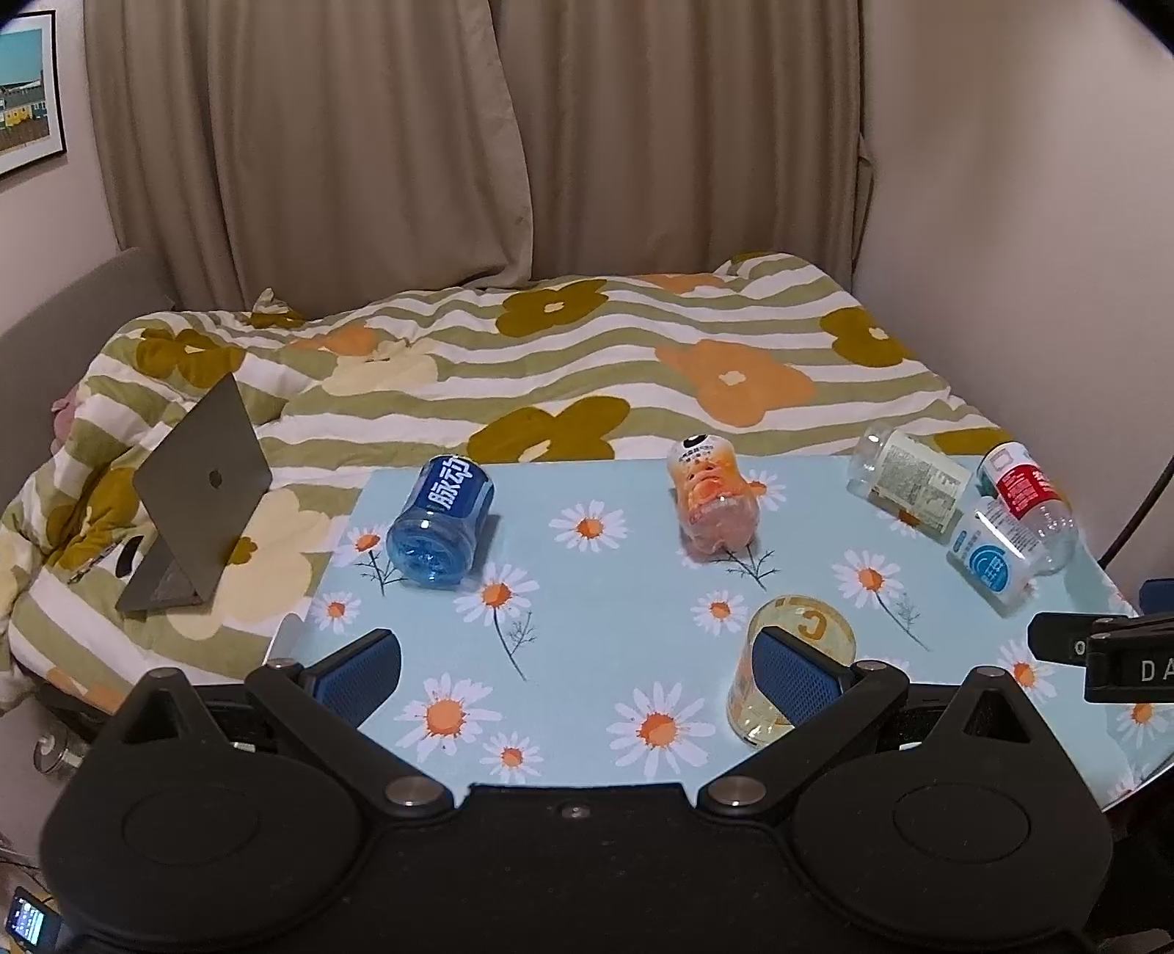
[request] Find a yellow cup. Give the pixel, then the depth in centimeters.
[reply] (829,629), 27.0 cm
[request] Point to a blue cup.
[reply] (441,522)
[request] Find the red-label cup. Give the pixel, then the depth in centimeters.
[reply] (1028,492), 36.9 cm
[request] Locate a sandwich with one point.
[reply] I can't answer that: there isn't a sandwich in the photo.
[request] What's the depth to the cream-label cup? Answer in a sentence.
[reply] The depth is 40.5 cm.
